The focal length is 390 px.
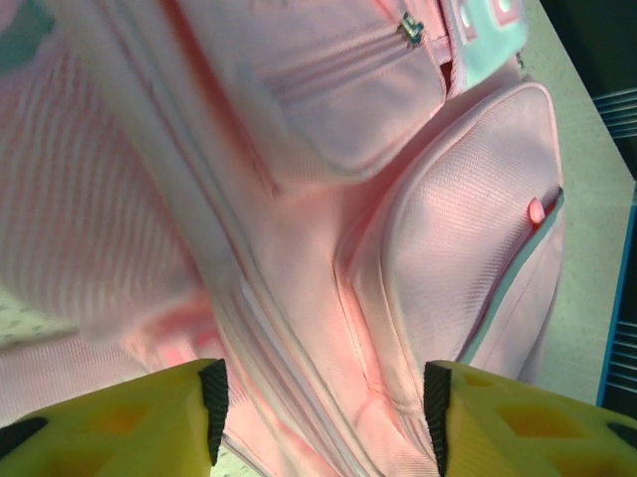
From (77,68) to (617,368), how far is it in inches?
34.04

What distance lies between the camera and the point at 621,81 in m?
0.533

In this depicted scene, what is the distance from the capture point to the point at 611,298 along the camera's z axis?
0.649m

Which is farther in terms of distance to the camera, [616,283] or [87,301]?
[616,283]

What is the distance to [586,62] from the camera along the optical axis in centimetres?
51.8

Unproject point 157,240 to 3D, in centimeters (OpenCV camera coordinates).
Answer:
(-7.1, 0.1, 17.1)

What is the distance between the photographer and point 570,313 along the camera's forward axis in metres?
0.535

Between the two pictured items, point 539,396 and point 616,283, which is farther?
point 616,283

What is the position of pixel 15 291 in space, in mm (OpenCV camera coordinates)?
(-125, 22, 158)

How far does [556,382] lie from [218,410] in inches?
22.34

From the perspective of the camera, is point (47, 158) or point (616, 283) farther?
point (616, 283)

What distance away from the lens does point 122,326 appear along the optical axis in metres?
0.173

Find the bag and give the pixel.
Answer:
(328, 299)

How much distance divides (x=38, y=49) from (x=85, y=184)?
0.189 feet

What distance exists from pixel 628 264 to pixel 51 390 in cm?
89.0

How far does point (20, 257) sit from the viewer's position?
0.158m

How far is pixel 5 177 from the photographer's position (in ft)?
0.507

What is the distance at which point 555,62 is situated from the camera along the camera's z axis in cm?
46.9
